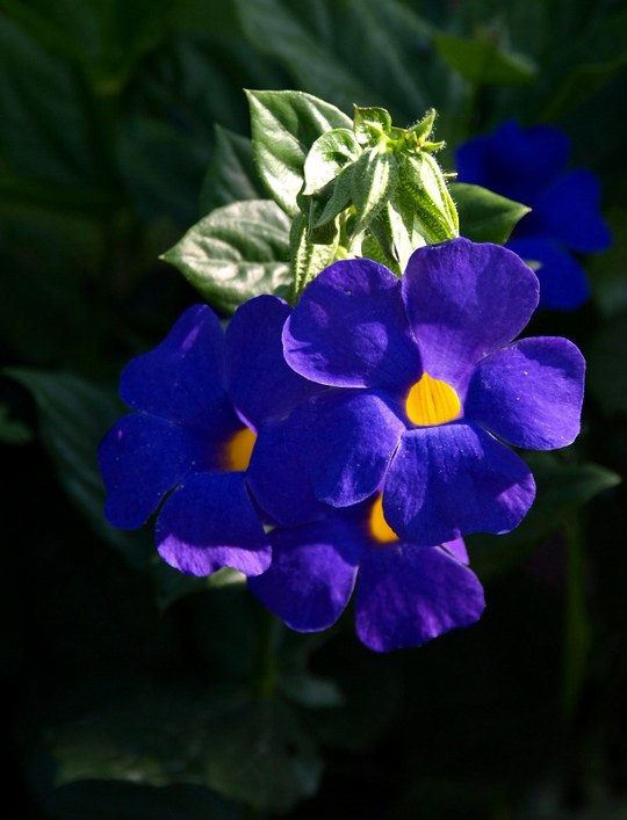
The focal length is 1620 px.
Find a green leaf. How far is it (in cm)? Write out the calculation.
Position in the image: (79, 444)
Edge pixels: (49, 372), (139, 567)
Apparent span = sqrt((139 - 49)^2 + (567 - 372)^2) = 215 px
True span ≈ 4.3 cm
Depth = focal length * true span / apparent span = 1620 * 4.3 / 215 = 32.4 cm
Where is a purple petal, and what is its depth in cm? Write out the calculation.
Position in the image: (466, 304)
Edge pixels: (425, 370), (499, 246)
Apparent span = sqrt((499 - 425)^2 + (370 - 246)^2) = 144 px
True span ≈ 2.1 cm
Depth = focal length * true span / apparent span = 1620 * 2.1 / 144 = 23.6 cm
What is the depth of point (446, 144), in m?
0.38
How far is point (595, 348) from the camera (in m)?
0.38
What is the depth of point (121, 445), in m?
0.25
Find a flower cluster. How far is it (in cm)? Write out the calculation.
Position in the image: (347, 437)
Edge pixels: (110, 517), (581, 361)
Apparent span = sqrt((581 - 110)^2 + (517 - 361)^2) = 496 px
True span ≈ 7.2 cm
Depth = focal length * true span / apparent span = 1620 * 7.2 / 496 = 23.5 cm
